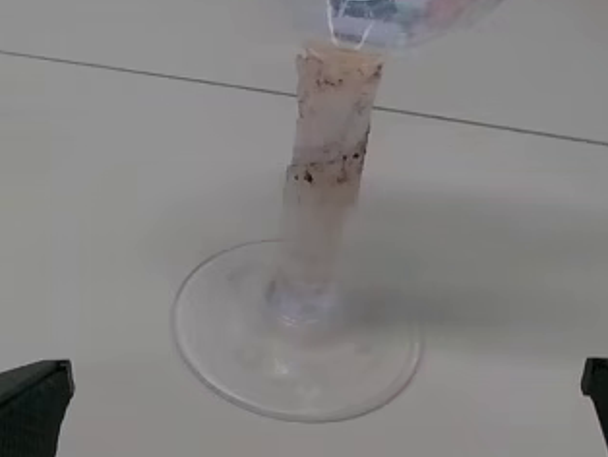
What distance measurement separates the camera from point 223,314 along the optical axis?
19.9cm

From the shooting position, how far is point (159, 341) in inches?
7.40

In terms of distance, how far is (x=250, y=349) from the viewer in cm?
19.1

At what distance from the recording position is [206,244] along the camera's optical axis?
0.727ft

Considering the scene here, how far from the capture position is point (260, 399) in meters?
0.18

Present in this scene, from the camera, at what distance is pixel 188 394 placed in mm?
176

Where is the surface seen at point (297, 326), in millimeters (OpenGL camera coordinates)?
(-2, -26, -200)

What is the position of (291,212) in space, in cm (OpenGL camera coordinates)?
(-0.3, 0.3, -17.8)

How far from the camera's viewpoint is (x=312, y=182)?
167mm

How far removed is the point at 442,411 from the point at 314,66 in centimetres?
8.9

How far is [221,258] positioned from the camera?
21.7cm

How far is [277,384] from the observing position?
0.18 meters

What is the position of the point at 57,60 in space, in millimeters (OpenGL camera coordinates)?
(-95, 64, -293)
